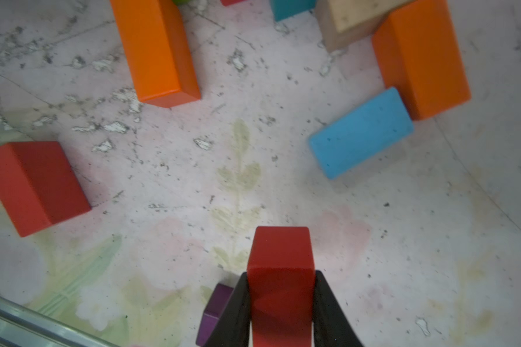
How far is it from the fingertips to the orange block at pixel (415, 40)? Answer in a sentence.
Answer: The straight-line distance between the gripper tips and the orange block at pixel (415, 40) is 5.6 in.
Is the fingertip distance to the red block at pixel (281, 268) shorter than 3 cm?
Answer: yes
